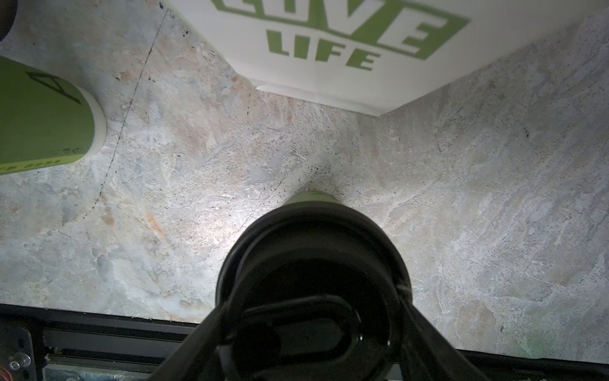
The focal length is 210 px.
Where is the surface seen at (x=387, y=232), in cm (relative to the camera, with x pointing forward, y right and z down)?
(20.6, 7.1, 4.1)

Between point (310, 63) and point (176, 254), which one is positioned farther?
point (176, 254)

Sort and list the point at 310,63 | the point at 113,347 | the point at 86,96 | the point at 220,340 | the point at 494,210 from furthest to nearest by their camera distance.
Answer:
the point at 113,347, the point at 494,210, the point at 86,96, the point at 310,63, the point at 220,340

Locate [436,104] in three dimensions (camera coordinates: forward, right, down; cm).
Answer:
(18.7, 10.7, -6.8)

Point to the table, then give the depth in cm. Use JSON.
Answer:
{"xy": [461, 197], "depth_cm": 20.1}

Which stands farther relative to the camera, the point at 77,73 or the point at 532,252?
the point at 532,252

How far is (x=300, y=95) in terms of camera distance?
6.85 inches

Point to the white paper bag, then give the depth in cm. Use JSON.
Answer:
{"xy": [329, 83], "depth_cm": 12.7}

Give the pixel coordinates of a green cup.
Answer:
[315, 197]

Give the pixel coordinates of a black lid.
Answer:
(313, 257)

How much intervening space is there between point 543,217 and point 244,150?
289 mm

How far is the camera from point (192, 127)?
188 millimetres

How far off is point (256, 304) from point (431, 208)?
0.597 feet

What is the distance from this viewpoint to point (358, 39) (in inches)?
2.90

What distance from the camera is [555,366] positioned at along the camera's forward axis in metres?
0.23

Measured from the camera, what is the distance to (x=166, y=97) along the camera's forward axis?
18.4 cm

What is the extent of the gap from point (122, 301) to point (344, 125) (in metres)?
0.27

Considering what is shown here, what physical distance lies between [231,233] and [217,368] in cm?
13.4

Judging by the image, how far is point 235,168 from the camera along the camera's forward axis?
7.66 inches

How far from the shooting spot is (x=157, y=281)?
212 mm

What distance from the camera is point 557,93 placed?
0.612 ft
